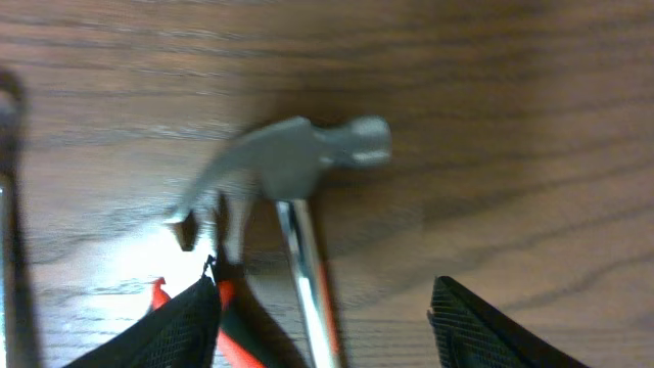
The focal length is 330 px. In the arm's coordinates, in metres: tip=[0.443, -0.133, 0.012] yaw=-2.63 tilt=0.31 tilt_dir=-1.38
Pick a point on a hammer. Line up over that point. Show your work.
Hammer: pixel (291, 149)
Where the gripper would land: (317, 273)
Error right in the picture ≈ -0.009 m
Error up in the picture ≈ 0.043 m
Picture right, in the arm's axes = (cos(yaw), sin(yaw)) = (cos(-2.63), sin(-2.63)) = (-0.872, -0.490)
Picture up, in the arm's axes = (-sin(yaw), cos(yaw)) = (0.490, -0.872)
Move = error right · picture right + error up · picture up = -0.009 · (-0.872, -0.490) + 0.043 · (0.490, -0.872) = (0.029, -0.033) m
Goal = tip + move = (0.443, -0.133) + (0.029, -0.033) = (0.472, -0.166) m
Length of the move = √(0.029² + (-0.033)²) = 0.044 m
Lined up before the move (within 0.02 m)? 0.044 ≥ 0.02, so no
